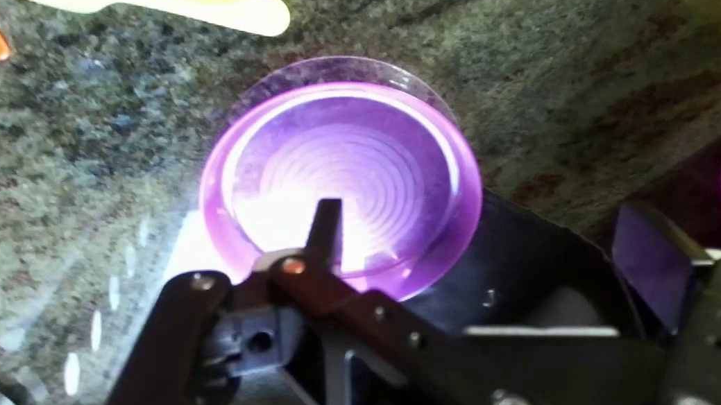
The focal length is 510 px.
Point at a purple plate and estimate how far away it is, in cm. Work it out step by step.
Location: (345, 139)
Edges: (203, 172), (481, 201)
Apparent size = sqrt((481 - 203)^2 + (201 - 172)^2) = 280 px
Physical size: about 18.2 cm
Distance = focal length * physical size / apparent size = 510 * 18.2 / 280 = 33.1 cm
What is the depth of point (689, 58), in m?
0.330
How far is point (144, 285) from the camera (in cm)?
38.4
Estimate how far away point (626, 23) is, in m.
0.314
